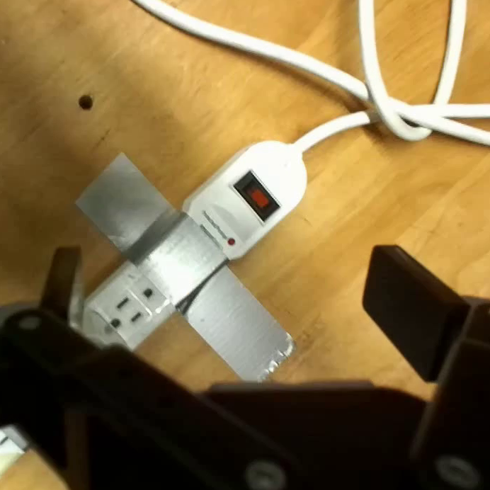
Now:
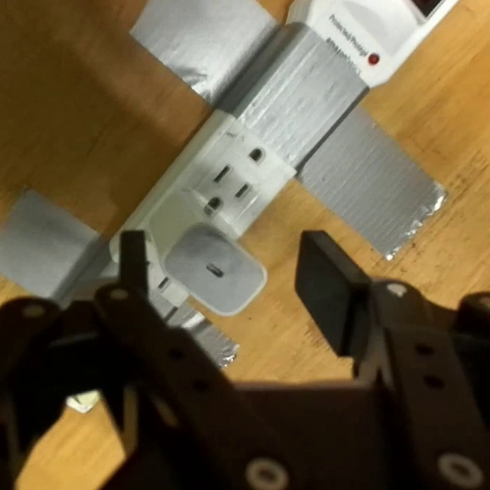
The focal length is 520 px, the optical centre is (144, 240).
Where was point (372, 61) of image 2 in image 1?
[230, 242]
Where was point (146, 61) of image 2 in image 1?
[83, 221]
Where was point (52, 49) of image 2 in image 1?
[20, 204]
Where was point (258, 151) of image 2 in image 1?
[150, 291]
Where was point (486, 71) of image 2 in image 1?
[319, 261]
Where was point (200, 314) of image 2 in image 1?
hidden
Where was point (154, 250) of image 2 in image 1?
hidden
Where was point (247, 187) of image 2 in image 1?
[140, 315]
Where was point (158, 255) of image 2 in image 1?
hidden
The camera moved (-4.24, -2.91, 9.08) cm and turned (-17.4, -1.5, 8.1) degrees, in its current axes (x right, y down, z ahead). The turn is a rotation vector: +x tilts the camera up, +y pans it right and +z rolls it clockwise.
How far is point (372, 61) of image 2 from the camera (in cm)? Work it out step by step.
Same point in image 1: (230, 242)
Lens distortion: small
Corrected for the turn = (230, 242) rotated by (17.4, 1.5, -8.1) degrees = (237, 65)
Disparity in x = 237 - 372 = -135 px
Pixels from centre = 237 - 144 = 93 px
Depth = (focal length * move right - pixels from centre * move ahead) / disparity = (520 * (-4.24) - 93 * 9.08) / (-135) = (-2204.8 - 844.44) / (-135) = -3049.24 / (-135) = 22.6 cm
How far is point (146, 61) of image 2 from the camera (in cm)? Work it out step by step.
Same point in image 1: (83, 221)
Lens distortion: small
Corrected for the turn = (83, 221) rotated by (17.4, 1.5, -8.1) degrees = (80, 65)
Disparity in x = 80 - 146 = -66 px
Pixels from centre = 80 - 144 = -64 px
Depth = (focal length * move right - pixels from centre * move ahead) / disparity = (520 * (-4.24) - (-64) * 9.08) / (-66) = (-2204.8 - (-581.12)) / (-66) = -1623.68 / (-66) = 24.6 cm
